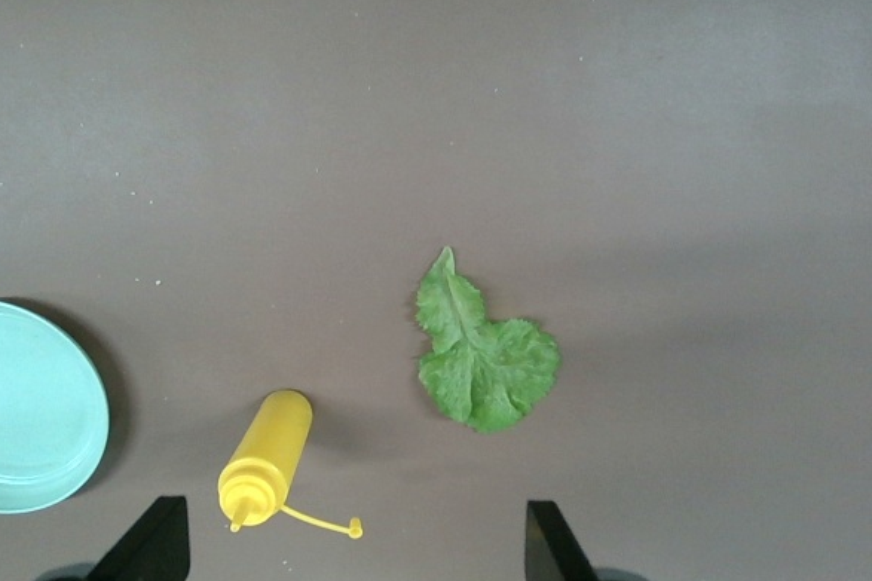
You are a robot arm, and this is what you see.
### If the green lettuce leaf and the yellow squeeze bottle at x=256, y=479 were packed into a tray keeping their left-to-right order from the photo, which end would the yellow squeeze bottle at x=256, y=479 go in, right or left?
left

### If the photo were read like a map with north at the top, which of the green lettuce leaf or the yellow squeeze bottle at x=256, y=479 would be further south?
the yellow squeeze bottle

### Camera's view: is rightward or leftward the way to push the yellow squeeze bottle at x=256, y=479 so it ends up touching the green lettuce leaf?
rightward

